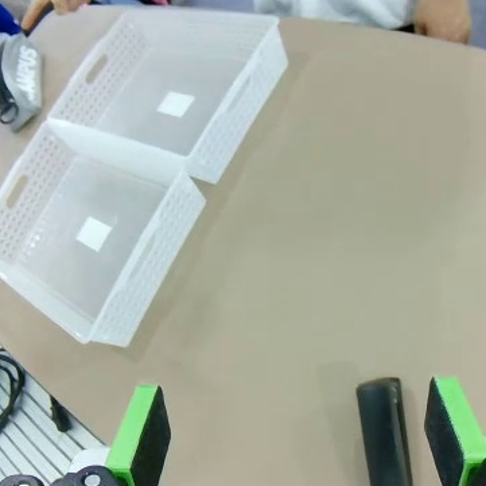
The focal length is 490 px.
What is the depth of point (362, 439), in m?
0.410
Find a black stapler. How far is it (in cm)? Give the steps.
Location: (384, 446)
Opposite edges: (365, 451), (407, 444)
Apparent size = √((407 − 365)² + (451 − 444)²) = 43 px
Real size ≈ 3.3 cm
Distance = focal length × real size ÷ apparent size = 490 × 3.3 ÷ 43 = 37.6 cm
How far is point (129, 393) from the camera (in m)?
0.500
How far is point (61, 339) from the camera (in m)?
0.558
